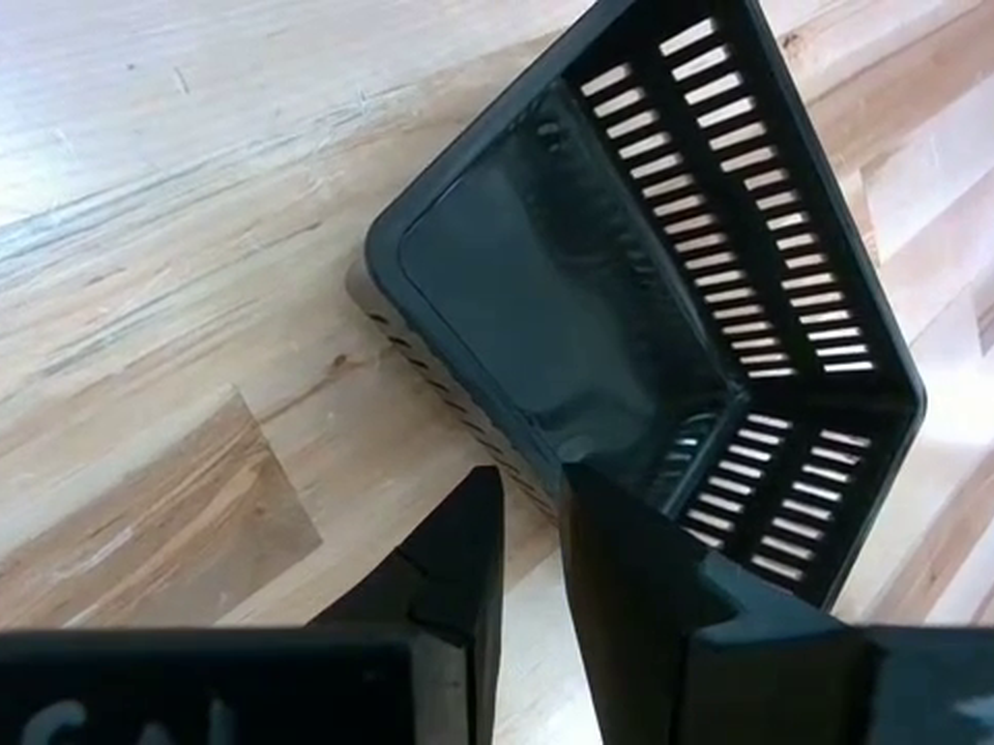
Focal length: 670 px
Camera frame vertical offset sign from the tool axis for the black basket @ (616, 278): up
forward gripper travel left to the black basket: 10.2 centimeters
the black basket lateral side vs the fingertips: right
